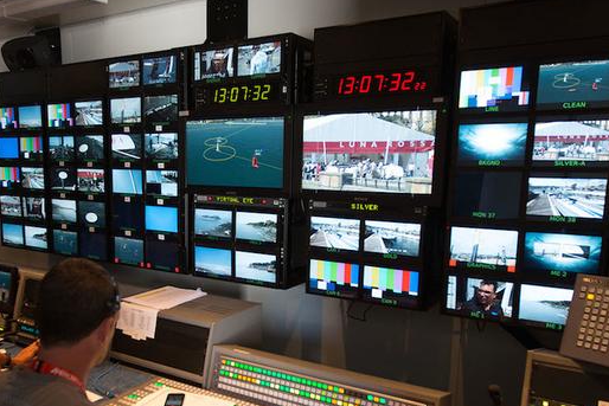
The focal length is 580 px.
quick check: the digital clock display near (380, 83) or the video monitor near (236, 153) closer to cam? the digital clock display
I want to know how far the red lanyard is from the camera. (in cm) 142 centimeters
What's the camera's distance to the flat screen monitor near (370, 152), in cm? 223 centimeters
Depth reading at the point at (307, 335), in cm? 273 centimeters
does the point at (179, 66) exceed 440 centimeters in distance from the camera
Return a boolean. false
